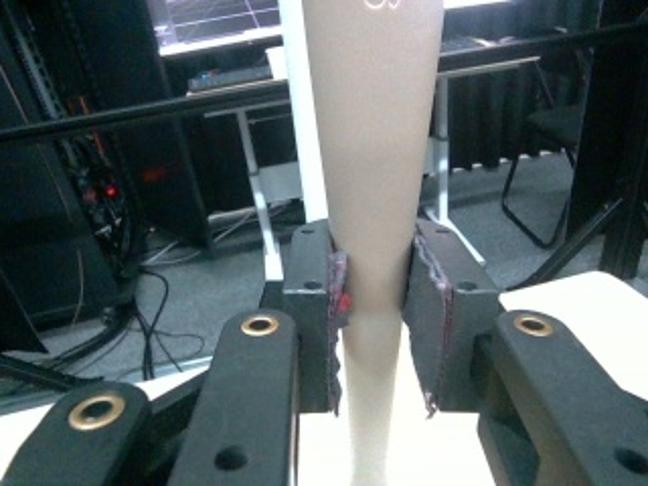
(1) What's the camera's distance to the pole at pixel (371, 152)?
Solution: Approximately 0.077 m.
